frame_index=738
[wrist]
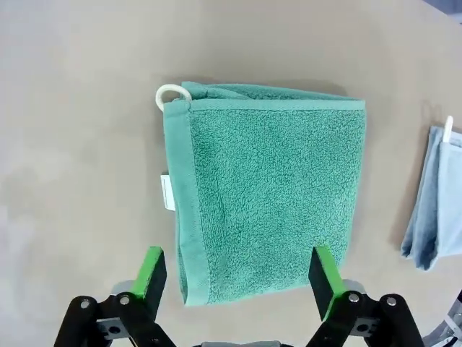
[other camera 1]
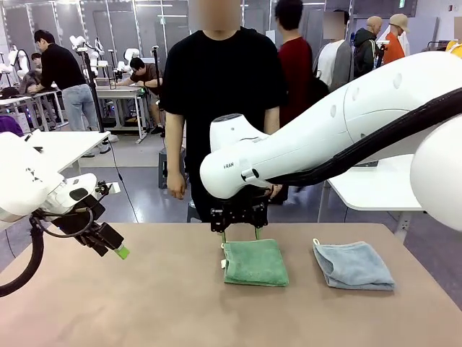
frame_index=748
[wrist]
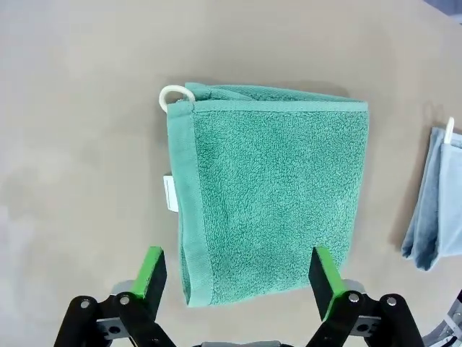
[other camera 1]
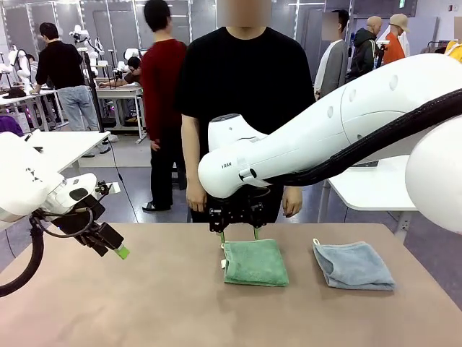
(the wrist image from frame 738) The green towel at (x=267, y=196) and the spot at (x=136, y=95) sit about 13.2 cm from each other.
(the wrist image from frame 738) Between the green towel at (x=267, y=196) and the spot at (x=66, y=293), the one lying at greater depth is the spot at (x=66, y=293).
